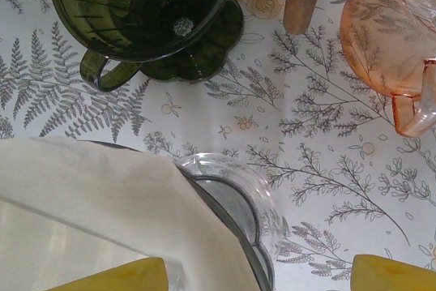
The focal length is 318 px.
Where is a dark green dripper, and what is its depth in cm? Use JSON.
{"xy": [140, 5], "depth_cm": 22.8}
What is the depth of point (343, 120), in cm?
24.1
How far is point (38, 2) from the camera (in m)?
0.27
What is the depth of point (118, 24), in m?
0.21
